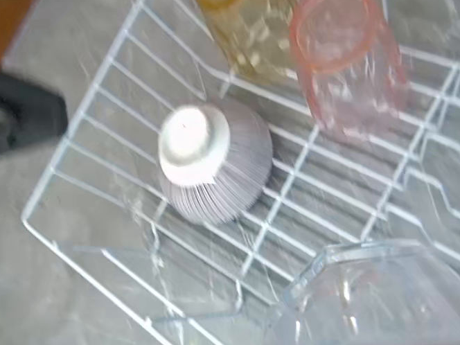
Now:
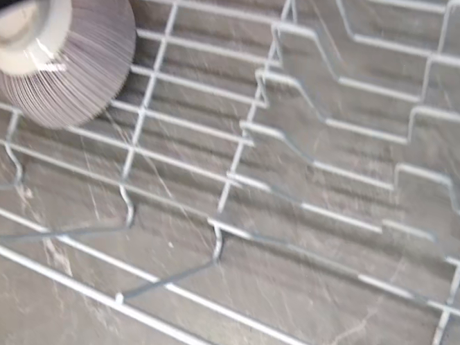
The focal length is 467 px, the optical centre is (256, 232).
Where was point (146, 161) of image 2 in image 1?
[261, 265]
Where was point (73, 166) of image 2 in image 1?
[201, 254]
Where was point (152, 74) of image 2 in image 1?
[279, 198]
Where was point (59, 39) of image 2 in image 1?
[216, 165]
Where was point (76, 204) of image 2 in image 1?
[196, 282]
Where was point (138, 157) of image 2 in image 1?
[255, 262]
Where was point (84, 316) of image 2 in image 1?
out of view
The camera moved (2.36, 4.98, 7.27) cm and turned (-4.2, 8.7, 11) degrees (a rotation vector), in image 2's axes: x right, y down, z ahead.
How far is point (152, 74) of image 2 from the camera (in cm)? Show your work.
Match in image 1: (279, 198)
Lens distortion: small, but non-square pixels can throw off triangulation
Depth ~ 34.0 cm
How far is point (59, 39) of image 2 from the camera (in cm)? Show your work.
Match in image 1: (216, 165)
Lens distortion: small, but non-square pixels can throw off triangulation
Depth ~ 29.9 cm
